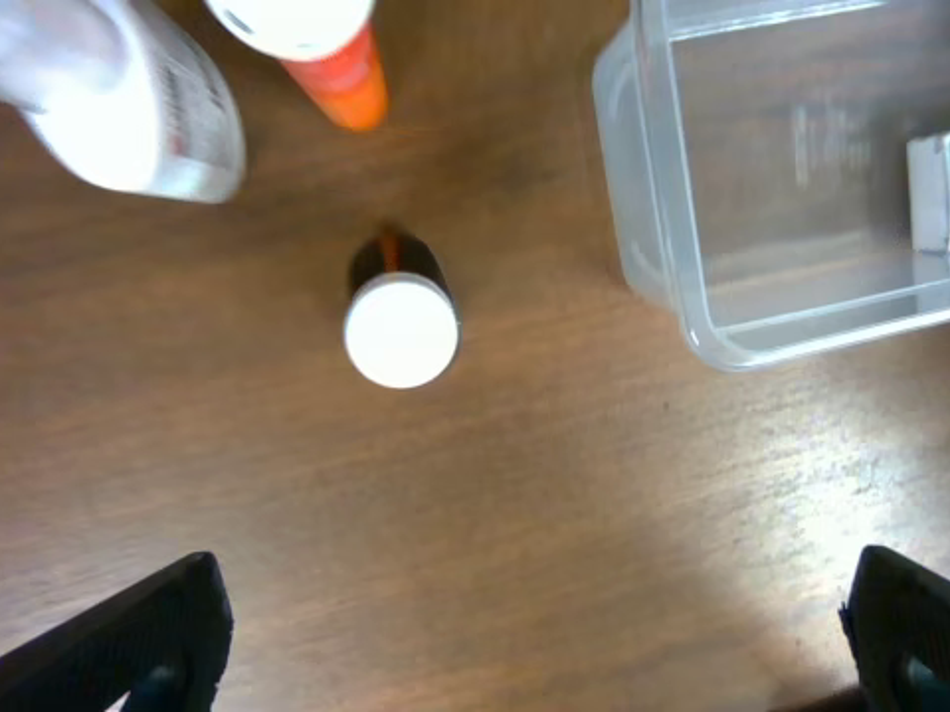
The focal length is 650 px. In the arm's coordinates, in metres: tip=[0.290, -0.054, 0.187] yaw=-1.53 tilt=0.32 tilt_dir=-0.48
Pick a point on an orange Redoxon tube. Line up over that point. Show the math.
Orange Redoxon tube: at (311, 32)
Going straight down, the gripper lands at: (469, 354)
Error right in the image ≈ -0.038 m
Error up in the image ≈ 0.093 m
Image right, in the arm's axes = (cos(yaw), sin(yaw)) = (cos(-1.53), sin(-1.53)) = (0.041, -0.999)
Image up, in the arm's axes = (-sin(yaw), cos(yaw)) = (0.999, 0.041)
Move = error right × image right + error up × image up = -0.038 × (0.041, -0.999) + 0.093 × (0.999, 0.041) = (0.091, 0.042) m
Target = tip + move = (0.290, -0.054) + (0.091, 0.042) = (0.381, -0.012) m
Distance to move = √(0.091² + 0.042²) = 0.100 m
Lined up already (within 0.02 m)? 0.100 ≥ 0.02, so no
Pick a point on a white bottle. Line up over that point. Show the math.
White bottle: at (113, 86)
Going straight down, the gripper lands at: (469, 354)
Error right in the image ≈ -0.090 m
Error up in the image ≈ 0.088 m
Image right, in the arm's axes = (cos(yaw), sin(yaw)) = (cos(-1.53), sin(-1.53)) = (0.041, -0.999)
Image up, in the arm's axes = (-sin(yaw), cos(yaw)) = (0.999, 0.041)
Move = error right × image right + error up × image up = -0.090 × (0.041, -0.999) + 0.088 × (0.999, 0.041) = (0.084, 0.094) m
Target = tip + move = (0.290, -0.054) + (0.084, 0.094) = (0.374, 0.040) m
Distance to move = √(0.084² + 0.094²) = 0.126 m
Lined up already (within 0.02 m)? 0.126 ≥ 0.02, so no
